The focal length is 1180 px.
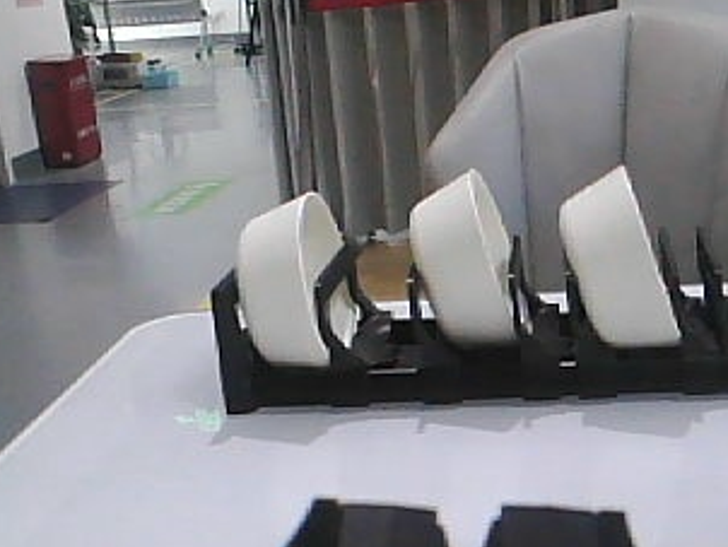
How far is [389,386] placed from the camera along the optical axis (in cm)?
71.8

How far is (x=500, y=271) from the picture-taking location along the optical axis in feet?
2.370

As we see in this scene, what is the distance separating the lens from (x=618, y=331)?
2.250 ft

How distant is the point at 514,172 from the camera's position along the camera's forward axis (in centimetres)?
154.1

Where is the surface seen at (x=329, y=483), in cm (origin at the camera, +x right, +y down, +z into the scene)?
(-1.8, 11.1, 62.3)

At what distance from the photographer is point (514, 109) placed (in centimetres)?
153.7

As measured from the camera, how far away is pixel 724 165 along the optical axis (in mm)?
1445

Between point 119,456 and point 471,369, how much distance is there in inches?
8.26

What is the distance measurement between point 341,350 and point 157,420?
12.1cm

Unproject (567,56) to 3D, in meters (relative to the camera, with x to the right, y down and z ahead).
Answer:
(0.267, -0.284, 1.544)

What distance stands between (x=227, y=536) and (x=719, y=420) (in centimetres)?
27.8

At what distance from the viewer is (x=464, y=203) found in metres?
0.720

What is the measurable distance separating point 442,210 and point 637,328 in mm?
139

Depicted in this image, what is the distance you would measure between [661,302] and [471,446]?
0.140 metres

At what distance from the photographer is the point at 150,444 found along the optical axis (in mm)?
704

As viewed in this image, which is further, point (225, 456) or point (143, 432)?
point (143, 432)

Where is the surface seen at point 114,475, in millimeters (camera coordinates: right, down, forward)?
(-137, 112, 664)

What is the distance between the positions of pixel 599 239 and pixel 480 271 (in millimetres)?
72

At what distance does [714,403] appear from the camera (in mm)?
674
